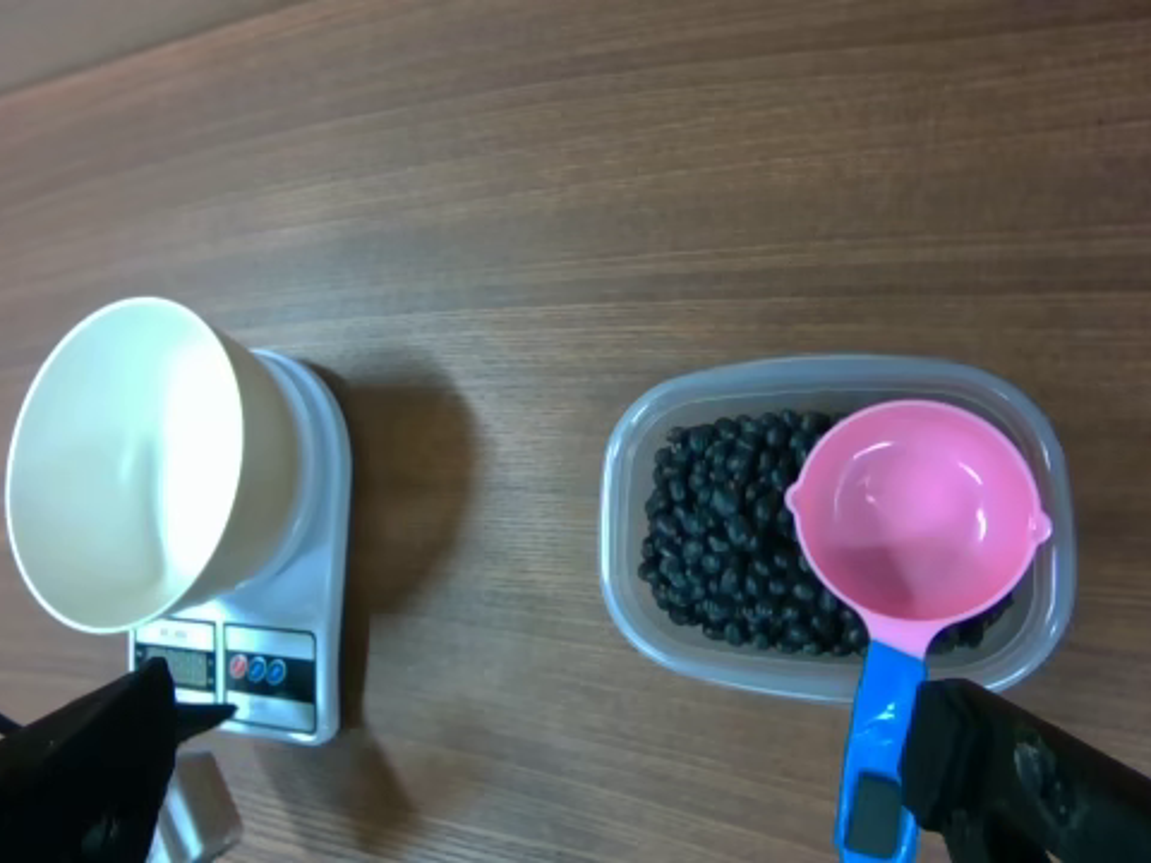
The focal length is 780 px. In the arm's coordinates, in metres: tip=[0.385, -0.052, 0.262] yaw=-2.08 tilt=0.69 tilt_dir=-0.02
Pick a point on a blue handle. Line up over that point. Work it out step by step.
Blue handle: at (878, 828)
Going straight down, the gripper lands at: (762, 615)
Error right in the picture ≈ 0.037 m
Error up in the picture ≈ -0.065 m
Picture right, in the arm's axes = (cos(yaw), sin(yaw)) = (cos(-2.08), sin(-2.08)) = (-0.487, -0.873)
Picture up, in the arm's axes = (-sin(yaw), cos(yaw)) = (0.873, -0.487)
Move = error right · picture right + error up · picture up = 0.037 · (-0.487, -0.873) + (-0.065) · (0.873, -0.487) = (-0.075, -0.001) m
Goal = tip + move = (0.385, -0.052) + (-0.075, -0.001) = (0.310, -0.053) m
Distance to move = √((-0.075)² + (-0.001)²) = 0.075 m
Lined up already (within 0.02 m)? 0.075 ≥ 0.02, so no
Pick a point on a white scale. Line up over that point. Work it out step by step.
White scale: at (250, 646)
Going straight down, the gripper lands at: (762, 615)
Error right in the picture ≈ -0.284 m
Error up in the picture ≈ -0.028 m
Picture right, in the arm's axes = (cos(yaw), sin(yaw)) = (cos(-2.08), sin(-2.08)) = (-0.487, -0.873)
Picture up, in the arm's axes = (-sin(yaw), cos(yaw)) = (0.873, -0.487)
Move = error right · picture right + error up · picture up = -0.284 · (-0.487, -0.873) + (-0.028) · (0.873, -0.487) = (0.114, 0.262) m
Goal = tip + move = (0.385, -0.052) + (0.114, 0.262) = (0.499, 0.210) m
Distance to move = √(0.114² + 0.262²) = 0.286 m
Lined up already (within 0.02 m)? 0.286 ≥ 0.02, so no
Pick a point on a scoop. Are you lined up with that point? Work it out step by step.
Scoop: at (910, 499)
Going straight down, the gripper lands at: (762, 615)
Error right in the picture ≈ 0.054 m
Error up in the picture ≈ 0.043 m
Picture right, in the arm's axes = (cos(yaw), sin(yaw)) = (cos(-2.08), sin(-2.08)) = (-0.487, -0.873)
Picture up, in the arm's axes = (-sin(yaw), cos(yaw)) = (0.873, -0.487)
Move = error right · picture right + error up · picture up = 0.054 · (-0.487, -0.873) + 0.043 · (0.873, -0.487) = (0.011, -0.068) m
Goal = tip + move = (0.385, -0.052) + (0.011, -0.068) = (0.396, -0.120) m
Distance to move = √(0.011² + (-0.068)²) = 0.069 m
Lined up (within 0.02 m)? 0.069 ≥ 0.02, so no
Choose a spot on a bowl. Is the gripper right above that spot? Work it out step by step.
Bowl: at (835, 384)
Going straight down, the gripper lands at: (762, 615)
Error right in the picture ≈ 0.031 m
Error up in the picture ≈ 0.085 m
Picture right, in the arm's axes = (cos(yaw), sin(yaw)) = (cos(-2.08), sin(-2.08)) = (-0.487, -0.873)
Picture up, in the arm's axes = (-sin(yaw), cos(yaw)) = (0.873, -0.487)
Move = error right · picture right + error up · picture up = 0.031 · (-0.487, -0.873) + 0.085 · (0.873, -0.487) = (0.059, -0.068) m
Goal = tip + move = (0.385, -0.052) + (0.059, -0.068) = (0.444, -0.120) m
Distance to move = √(0.059² + (-0.068)²) = 0.090 m
Lined up (within 0.02 m)? 0.090 ≥ 0.02, so no
